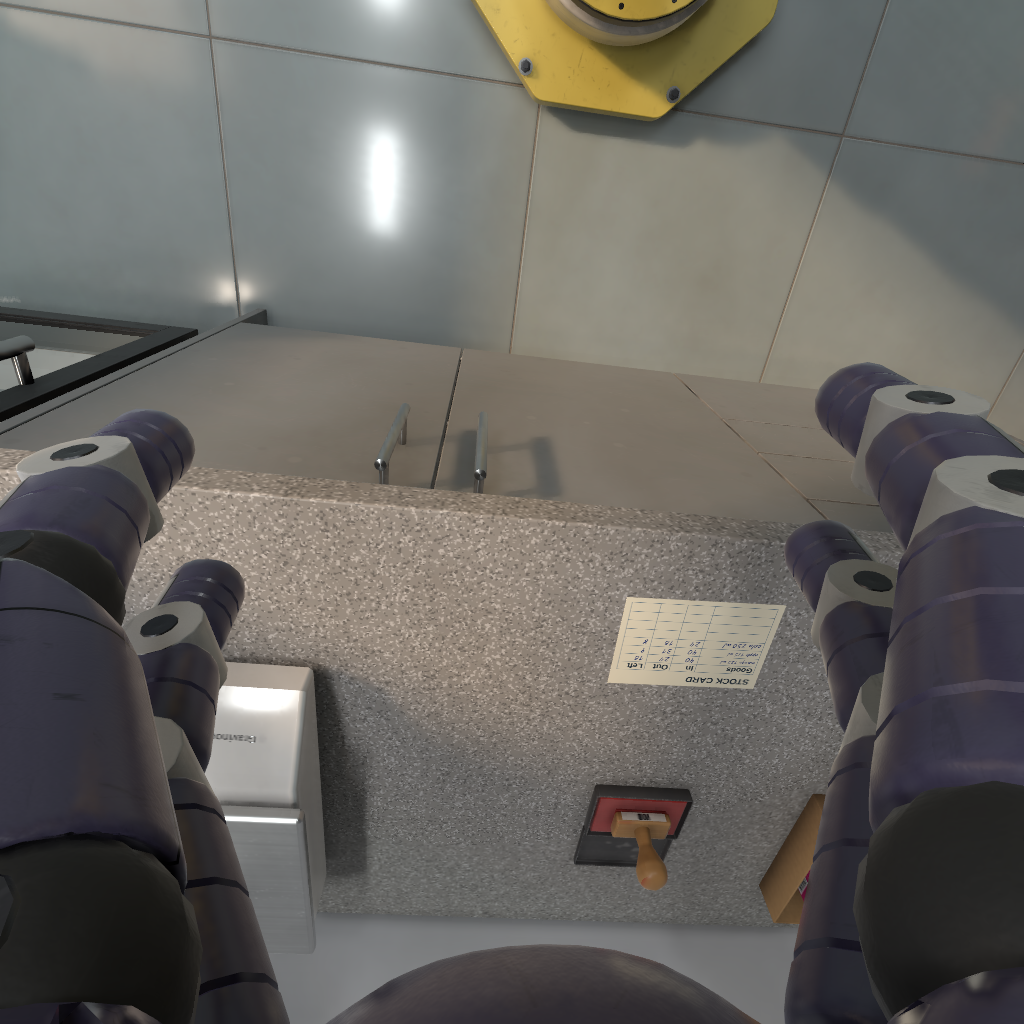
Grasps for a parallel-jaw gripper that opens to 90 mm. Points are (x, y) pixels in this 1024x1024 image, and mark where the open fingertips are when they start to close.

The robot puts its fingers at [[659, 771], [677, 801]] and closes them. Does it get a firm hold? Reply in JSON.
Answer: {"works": false, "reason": "slips"}

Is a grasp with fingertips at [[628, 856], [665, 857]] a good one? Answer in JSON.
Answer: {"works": true}

